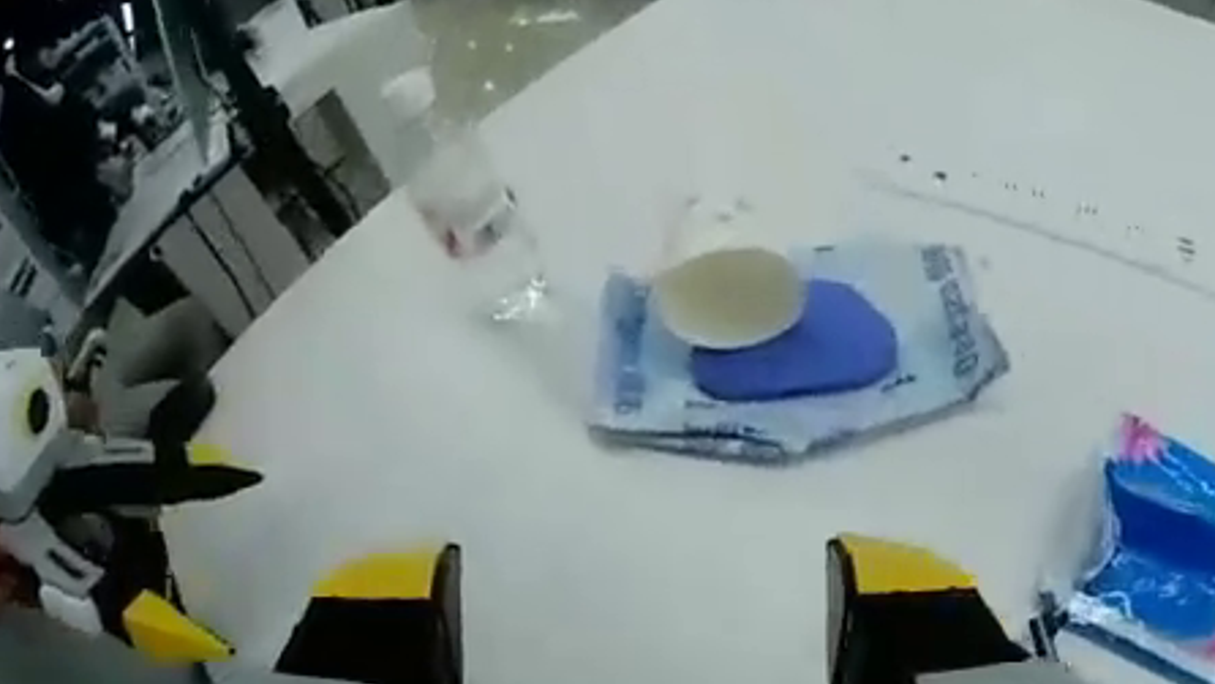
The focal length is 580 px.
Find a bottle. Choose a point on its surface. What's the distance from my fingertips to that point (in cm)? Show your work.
Where the fingertips would meet: pixel (687, 539), depth ≈ 12.8 cm
Bottle: pixel (456, 192), depth ≈ 31.6 cm
Ahead = object depth − fingertip depth = 31.6 − 12.8 = 18.8 cm
Right of the fingertips ≈ -11.7 cm
Down from the fingertips ≈ -12.0 cm
Total distance = √(ahead² + right² + down²) = √(18.8² + (-11.7)² + (-12.0)²) = 25.2 cm
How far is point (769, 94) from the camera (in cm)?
50.4
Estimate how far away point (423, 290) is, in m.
0.450
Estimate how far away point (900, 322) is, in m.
0.284
